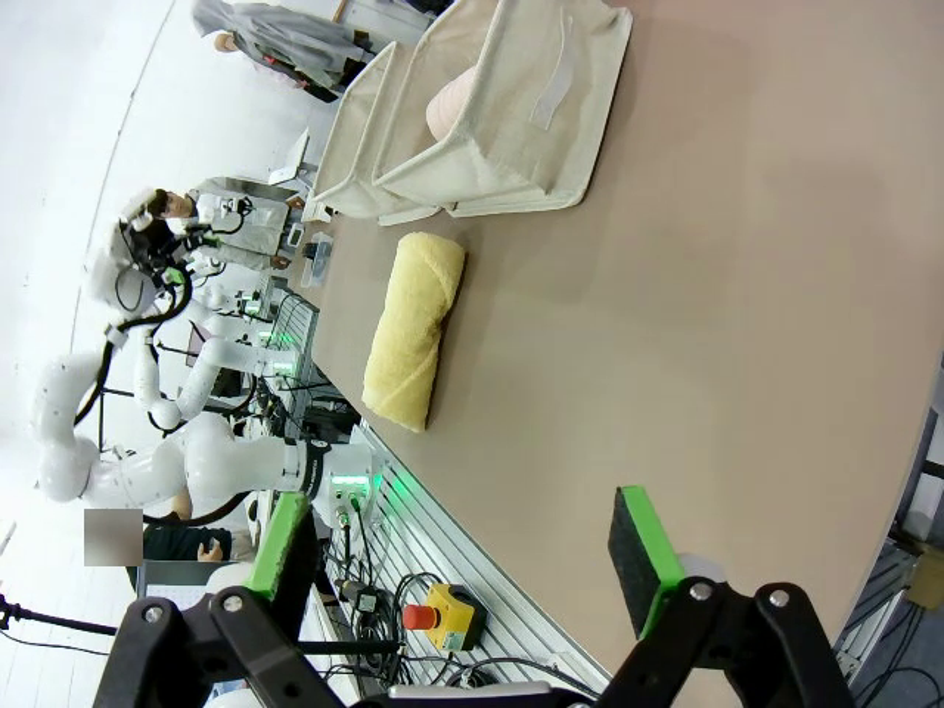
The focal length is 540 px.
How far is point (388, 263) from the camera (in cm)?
85.4
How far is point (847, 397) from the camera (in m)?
0.228
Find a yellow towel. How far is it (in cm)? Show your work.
Pixel: (415, 332)
Opposite edges: (389, 420), (435, 235)
Size in pixels = sqrt((435 - 389)^2 + (420 - 235)^2) = 191 px
True size ≈ 21.3 cm
Distance from the camera = focal length * true size / size in pixels = 540 * 21.3 / 191 = 60.2 cm
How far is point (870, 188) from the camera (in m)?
0.224
